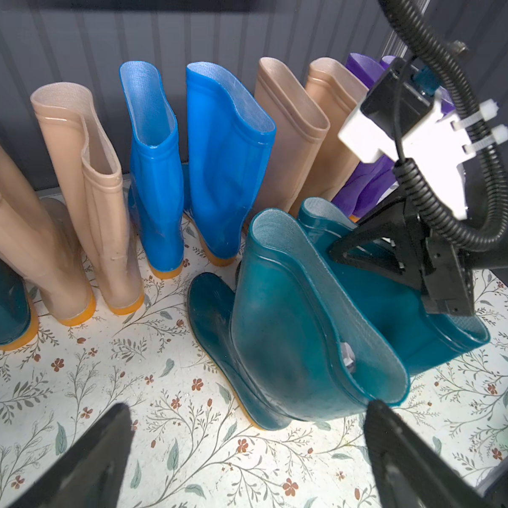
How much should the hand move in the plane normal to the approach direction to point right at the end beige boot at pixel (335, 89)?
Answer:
13.0 centimetres to the right; 10.0 centimetres up
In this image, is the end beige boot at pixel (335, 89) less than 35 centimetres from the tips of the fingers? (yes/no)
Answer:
no
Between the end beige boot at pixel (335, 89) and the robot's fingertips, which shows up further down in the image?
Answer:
the robot's fingertips
